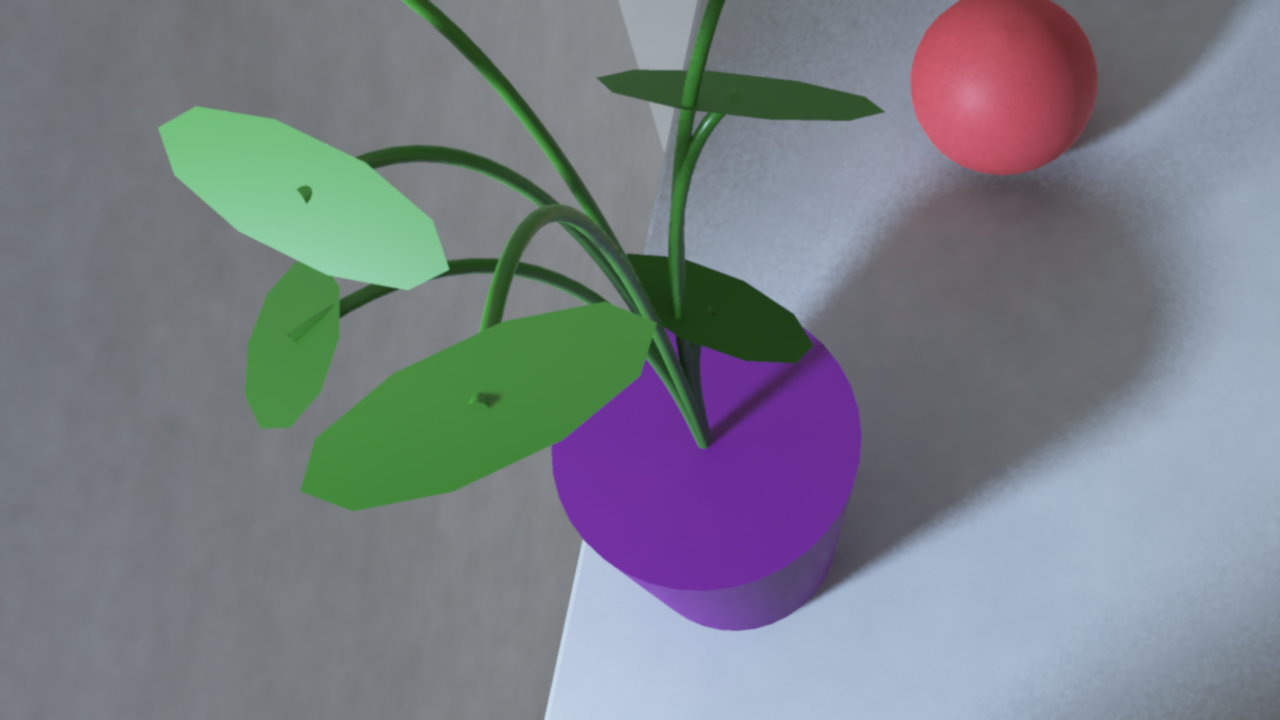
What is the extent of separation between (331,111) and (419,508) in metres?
0.287

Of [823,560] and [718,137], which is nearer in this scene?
[823,560]

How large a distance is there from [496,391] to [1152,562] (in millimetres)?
417

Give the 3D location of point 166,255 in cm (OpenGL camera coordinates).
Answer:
(-18.9, 4.2, -96.9)

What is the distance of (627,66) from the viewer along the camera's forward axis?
1696mm

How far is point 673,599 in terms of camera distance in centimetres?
78.5

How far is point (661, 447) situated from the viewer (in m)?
0.775

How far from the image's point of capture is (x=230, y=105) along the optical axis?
101.5 centimetres

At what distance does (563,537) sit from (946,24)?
0.867m

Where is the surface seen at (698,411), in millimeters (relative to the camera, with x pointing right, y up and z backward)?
(18, -16, -746)

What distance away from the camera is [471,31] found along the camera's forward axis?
1.332m

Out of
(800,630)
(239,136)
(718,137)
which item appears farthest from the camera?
(718,137)

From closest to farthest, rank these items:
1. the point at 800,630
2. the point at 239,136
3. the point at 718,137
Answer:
1. the point at 239,136
2. the point at 800,630
3. the point at 718,137

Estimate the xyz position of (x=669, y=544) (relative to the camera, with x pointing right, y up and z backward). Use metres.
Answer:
(0.009, -0.058, -0.762)

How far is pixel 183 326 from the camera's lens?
3.261ft

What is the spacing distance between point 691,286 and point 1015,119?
0.195m

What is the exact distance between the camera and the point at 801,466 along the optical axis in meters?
0.765

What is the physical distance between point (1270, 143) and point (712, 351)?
0.790ft

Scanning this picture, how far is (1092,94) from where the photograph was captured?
858mm

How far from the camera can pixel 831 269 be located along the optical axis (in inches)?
35.07

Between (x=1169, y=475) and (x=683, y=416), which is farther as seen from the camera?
(x=1169, y=475)

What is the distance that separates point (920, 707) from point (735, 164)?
0.221 m

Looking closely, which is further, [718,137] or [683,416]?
[718,137]
